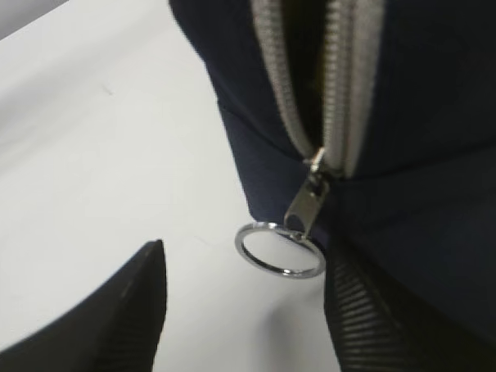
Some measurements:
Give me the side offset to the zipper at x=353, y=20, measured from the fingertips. Seen from the wrist camera, the zipper at x=353, y=20 is offset from the fingertips by 0.7 inches to the right.
